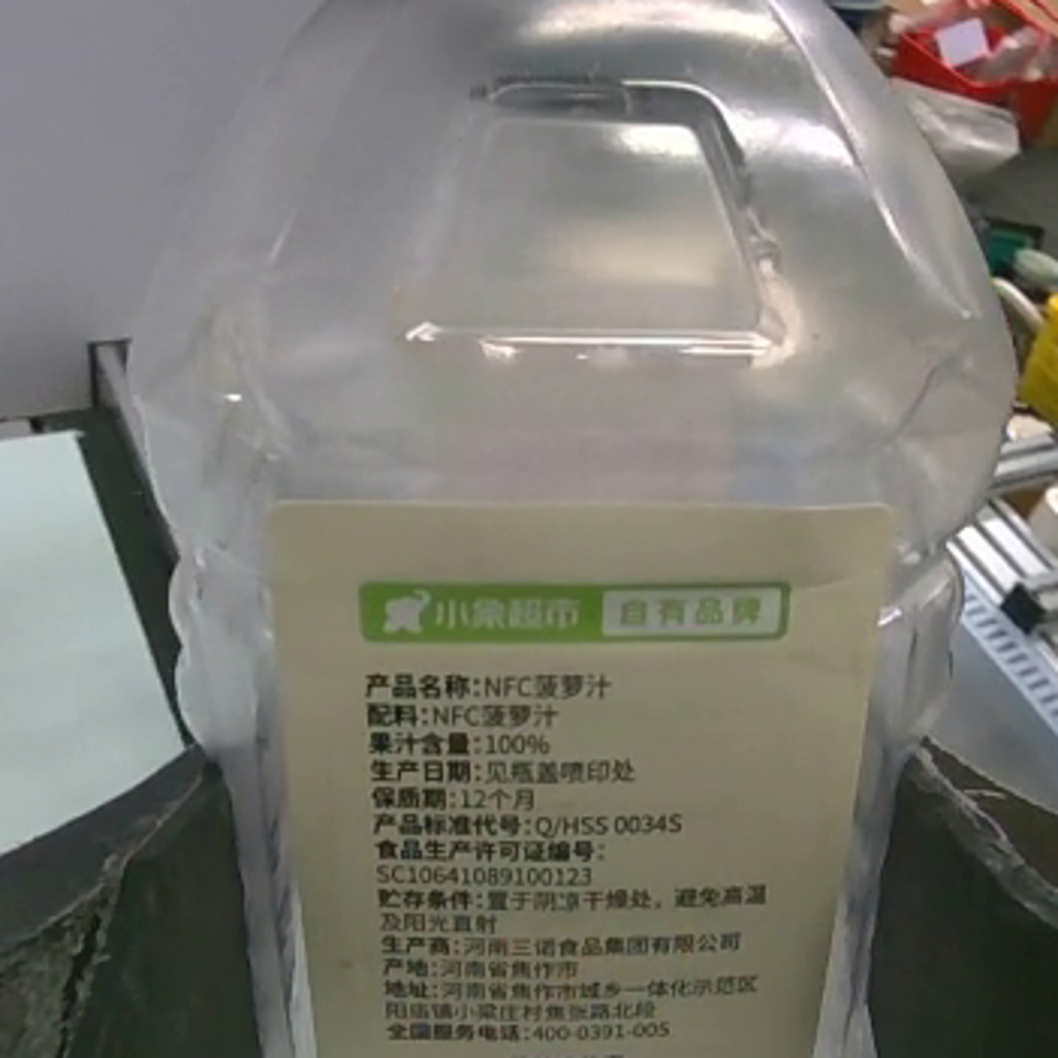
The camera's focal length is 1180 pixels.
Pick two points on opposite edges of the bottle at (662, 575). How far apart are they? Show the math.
Real span ≈ 7.4 cm
Opposite edges: (179, 575), (950, 575)
Span in the image = 950 - 179 = 771 px
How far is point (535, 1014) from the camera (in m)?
0.119
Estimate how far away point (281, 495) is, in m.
0.099
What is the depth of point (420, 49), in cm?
10.5
